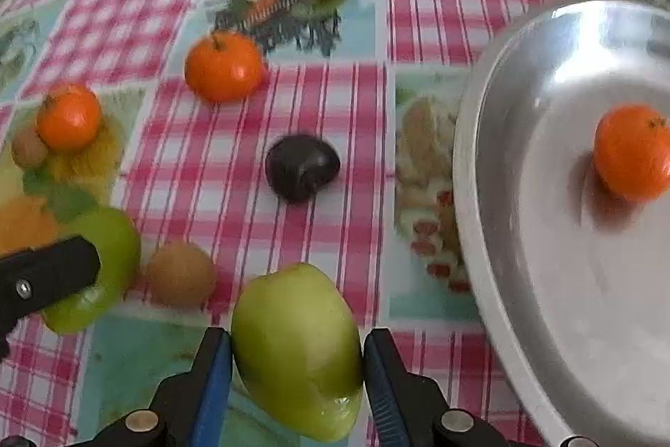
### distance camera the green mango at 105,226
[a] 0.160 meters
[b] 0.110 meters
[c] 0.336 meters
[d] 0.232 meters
[a]

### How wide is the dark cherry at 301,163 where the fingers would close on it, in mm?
27 millimeters

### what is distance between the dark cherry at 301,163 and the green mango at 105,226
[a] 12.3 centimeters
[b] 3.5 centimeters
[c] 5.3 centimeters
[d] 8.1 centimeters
[d]

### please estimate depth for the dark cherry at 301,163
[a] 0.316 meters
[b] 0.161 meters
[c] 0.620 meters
[b]

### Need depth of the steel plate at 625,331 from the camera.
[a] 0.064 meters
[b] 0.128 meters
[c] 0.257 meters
[b]

